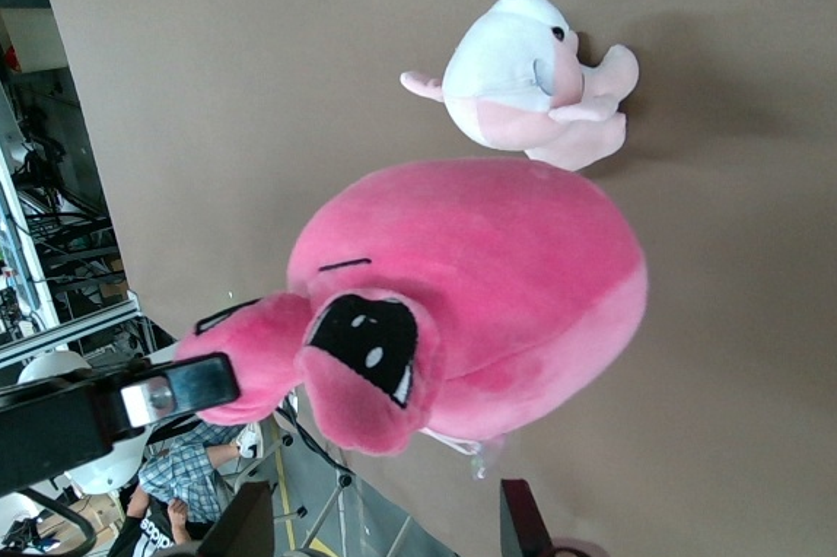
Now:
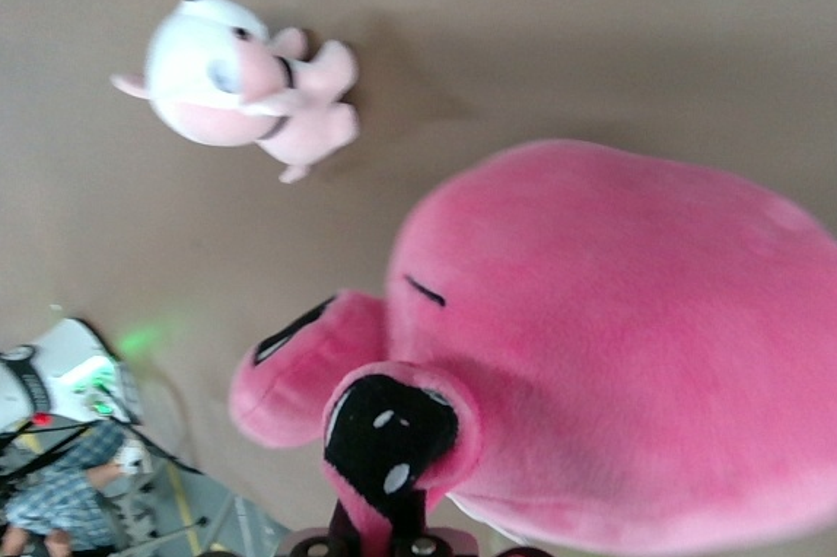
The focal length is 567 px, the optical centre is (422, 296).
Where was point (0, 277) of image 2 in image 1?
[179, 261]
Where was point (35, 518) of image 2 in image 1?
[161, 486]
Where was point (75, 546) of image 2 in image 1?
[190, 517]
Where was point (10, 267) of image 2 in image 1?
[191, 253]
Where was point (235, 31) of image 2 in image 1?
[553, 30]
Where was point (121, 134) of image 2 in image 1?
[336, 133]
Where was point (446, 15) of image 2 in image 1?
[773, 18]
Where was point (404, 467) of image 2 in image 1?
moved
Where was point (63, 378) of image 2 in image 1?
hidden
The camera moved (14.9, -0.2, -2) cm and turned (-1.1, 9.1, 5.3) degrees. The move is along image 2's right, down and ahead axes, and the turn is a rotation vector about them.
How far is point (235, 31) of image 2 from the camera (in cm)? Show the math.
Match in image 1: (553, 30)
Lens distortion: small
Corrected for the turn = (553, 30) rotated by (1.1, -9.1, -5.3) degrees = (437, 15)
Shift in x = 437 - 235 = 202 px
Pixels from centre = 437 - 422 = 15 px
Depth = (focal length * move right - pixels from centre * move ahead) / shift = (567 * 14.9 - 15 * (-2)) / 202 = (8448.3 - (-30)) / 202 = 8478.3 / 202 = 42.0 cm
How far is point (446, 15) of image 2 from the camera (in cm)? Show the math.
Match in image 1: (773, 18)
Lens distortion: small
Corrected for the turn = (773, 18) rotated by (1.1, -9.1, -5.3) degrees = (637, 1)
Shift in x = 637 - 446 = 191 px
Pixels from centre = 637 - 422 = 215 px
Depth = (focal length * move right - pixels from centre * move ahead) / shift = (567 * 14.9 - 215 * (-2)) / 191 = (8448.3 - (-430)) / 191 = 8878.3 / 191 = 46.5 cm
